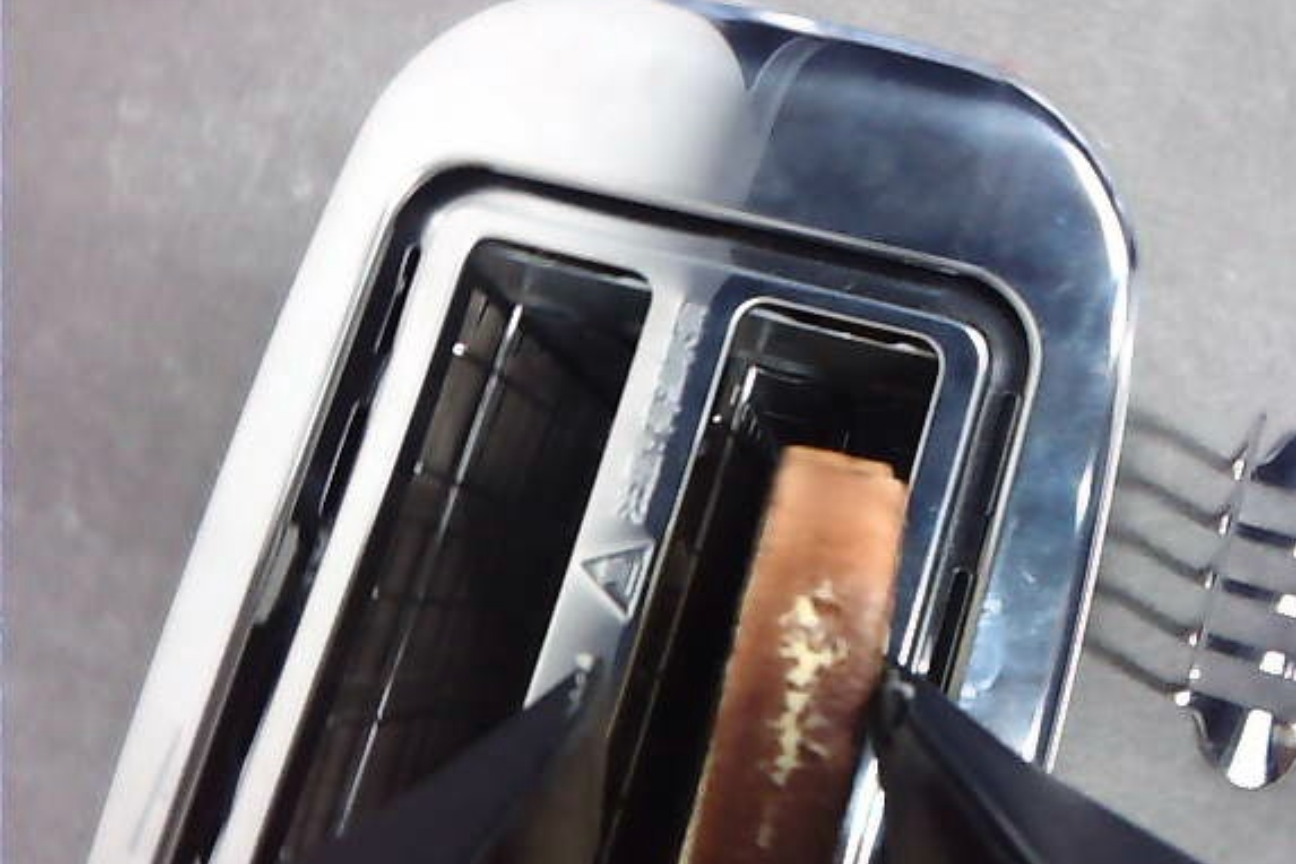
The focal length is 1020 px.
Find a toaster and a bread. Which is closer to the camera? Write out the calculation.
Toaster: pixel (659, 100), depth ≈ 19.2 cm
Bread: pixel (792, 690), depth ≈ 12.3 cm
Depths: 12.3 < 19.2
Closer: bread
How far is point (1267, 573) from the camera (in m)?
0.33
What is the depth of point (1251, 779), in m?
0.33
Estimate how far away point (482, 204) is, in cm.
19.6
